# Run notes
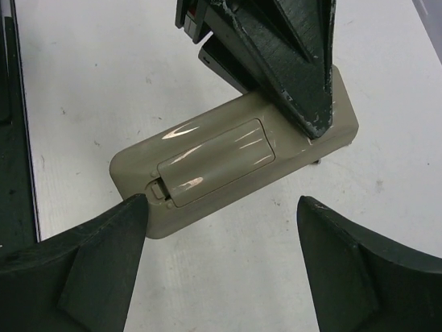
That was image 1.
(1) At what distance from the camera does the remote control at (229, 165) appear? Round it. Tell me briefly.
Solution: Somewhere near 0.15 m.
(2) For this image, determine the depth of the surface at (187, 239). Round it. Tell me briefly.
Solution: Maybe 0.36 m.
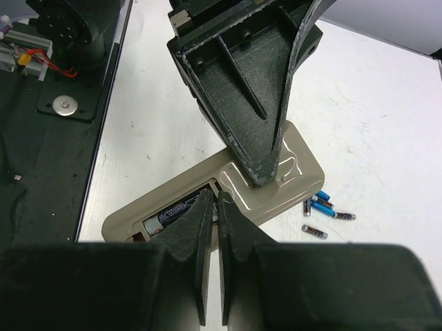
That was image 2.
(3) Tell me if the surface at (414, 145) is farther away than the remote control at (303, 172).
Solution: yes
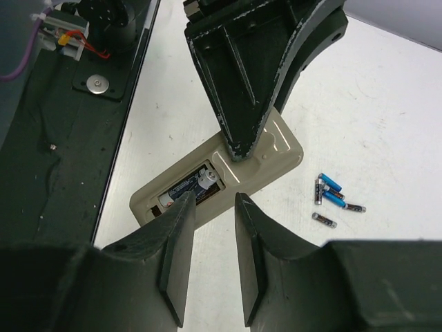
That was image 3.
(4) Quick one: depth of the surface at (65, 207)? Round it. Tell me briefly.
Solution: Maybe 0.35 m.
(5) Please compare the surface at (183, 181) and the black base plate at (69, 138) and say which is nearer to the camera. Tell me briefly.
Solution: The surface at (183, 181) is closer to the camera.
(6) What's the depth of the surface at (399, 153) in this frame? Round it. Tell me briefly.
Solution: Approximately 0.52 m.
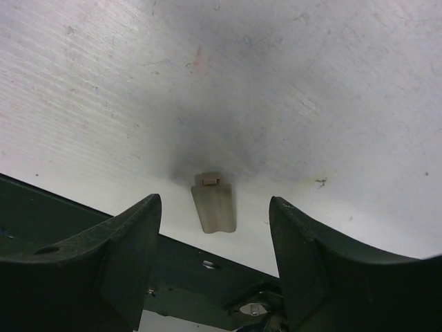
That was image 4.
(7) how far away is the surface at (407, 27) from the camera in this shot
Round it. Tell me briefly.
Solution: Maybe 0.11 m.
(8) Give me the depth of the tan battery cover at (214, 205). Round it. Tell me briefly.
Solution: About 0.17 m.
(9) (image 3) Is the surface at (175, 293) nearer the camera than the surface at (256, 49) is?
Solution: yes
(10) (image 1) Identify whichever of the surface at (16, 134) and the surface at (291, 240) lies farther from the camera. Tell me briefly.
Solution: I'd go with the surface at (291, 240).
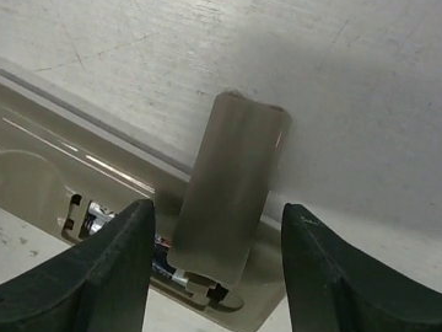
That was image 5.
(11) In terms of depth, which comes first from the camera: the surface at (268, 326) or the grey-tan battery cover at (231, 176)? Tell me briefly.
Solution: The nearer one is the grey-tan battery cover at (231, 176).
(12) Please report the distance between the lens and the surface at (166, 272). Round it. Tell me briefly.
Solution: The camera is 0.16 m from the surface at (166, 272).
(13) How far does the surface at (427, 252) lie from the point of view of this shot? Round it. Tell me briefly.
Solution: I'd say 0.16 m.
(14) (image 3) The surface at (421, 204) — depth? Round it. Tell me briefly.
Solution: Roughly 0.51 m from the viewpoint.
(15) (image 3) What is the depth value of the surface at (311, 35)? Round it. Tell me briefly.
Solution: Around 0.19 m.
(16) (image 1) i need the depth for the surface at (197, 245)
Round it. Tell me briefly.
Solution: 0.36 m.
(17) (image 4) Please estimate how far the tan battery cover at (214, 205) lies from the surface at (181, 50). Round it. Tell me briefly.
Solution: Close to 0.09 m.
